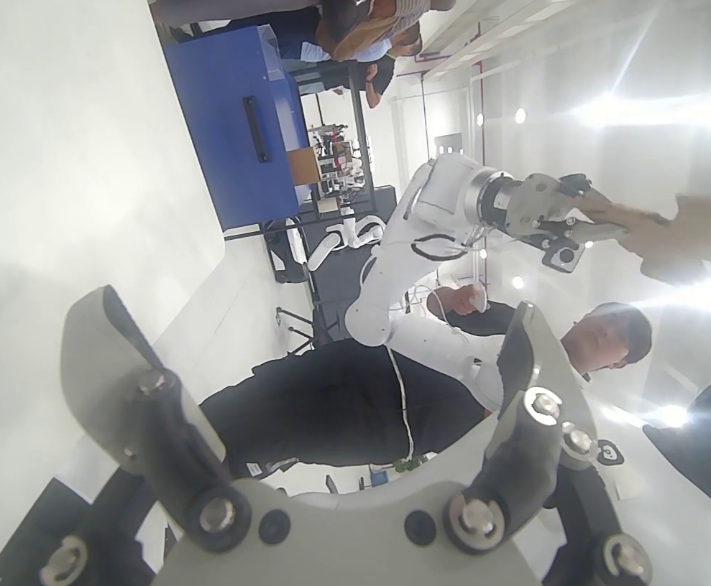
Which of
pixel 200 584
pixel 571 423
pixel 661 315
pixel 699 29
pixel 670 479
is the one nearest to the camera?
pixel 200 584

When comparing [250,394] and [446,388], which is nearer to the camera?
[446,388]

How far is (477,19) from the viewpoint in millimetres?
5862

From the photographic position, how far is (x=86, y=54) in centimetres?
37.6

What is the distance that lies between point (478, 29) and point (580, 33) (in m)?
2.05

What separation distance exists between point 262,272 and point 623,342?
9.054ft

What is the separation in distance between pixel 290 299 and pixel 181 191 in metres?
3.48

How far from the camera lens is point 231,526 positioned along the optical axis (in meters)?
0.05

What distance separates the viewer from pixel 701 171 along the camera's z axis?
3.57 metres

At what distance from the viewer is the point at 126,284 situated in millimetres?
392

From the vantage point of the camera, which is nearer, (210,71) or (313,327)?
(210,71)

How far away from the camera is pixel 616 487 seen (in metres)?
0.34

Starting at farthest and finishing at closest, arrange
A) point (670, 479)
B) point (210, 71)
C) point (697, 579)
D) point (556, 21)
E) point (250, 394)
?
1. point (556, 21)
2. point (250, 394)
3. point (210, 71)
4. point (670, 479)
5. point (697, 579)

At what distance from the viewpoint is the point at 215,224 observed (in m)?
0.68

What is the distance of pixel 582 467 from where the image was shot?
0.08m

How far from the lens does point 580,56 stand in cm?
462.7

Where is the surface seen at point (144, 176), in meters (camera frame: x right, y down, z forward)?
(-0.294, -0.163, 0.465)

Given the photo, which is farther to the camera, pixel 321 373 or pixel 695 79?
pixel 695 79

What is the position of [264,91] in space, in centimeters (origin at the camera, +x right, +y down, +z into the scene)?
(-19.8, -44.1, 73.4)

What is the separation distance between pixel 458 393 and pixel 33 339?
93.0 centimetres

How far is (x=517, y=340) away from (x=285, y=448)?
106.9 centimetres

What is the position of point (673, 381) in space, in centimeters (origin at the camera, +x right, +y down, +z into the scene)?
(421.7, 117.9, 437.6)

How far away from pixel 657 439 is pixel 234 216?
2.839 feet
